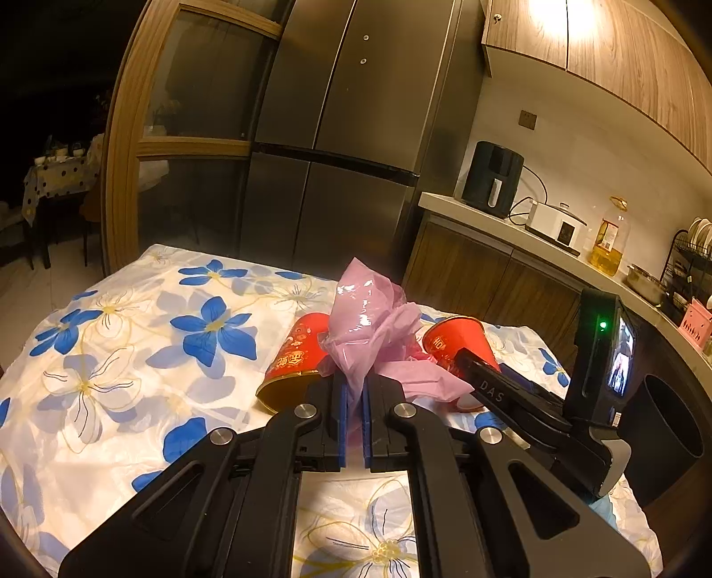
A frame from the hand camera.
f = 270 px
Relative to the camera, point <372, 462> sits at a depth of 0.06 m.
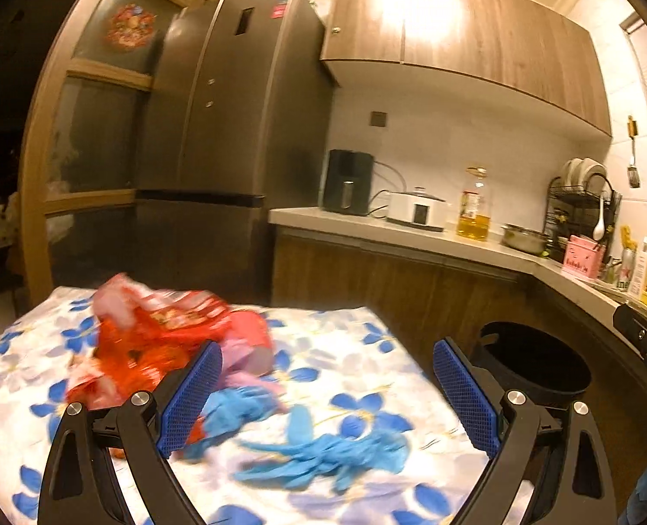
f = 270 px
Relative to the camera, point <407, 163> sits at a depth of 1.29 m.
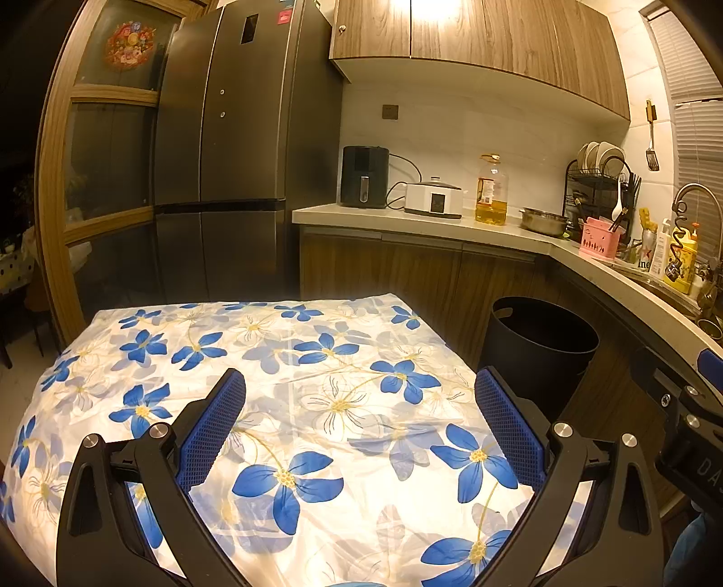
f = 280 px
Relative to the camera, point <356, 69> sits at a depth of 1.05 m.
